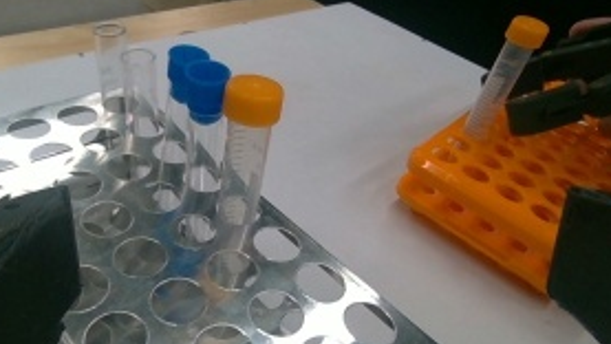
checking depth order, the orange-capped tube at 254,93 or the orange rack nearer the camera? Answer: orange-capped tube
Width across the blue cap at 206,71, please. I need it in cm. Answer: 1.3
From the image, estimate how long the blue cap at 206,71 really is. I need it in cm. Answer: 2.3
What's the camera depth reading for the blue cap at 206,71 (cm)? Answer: 17.7
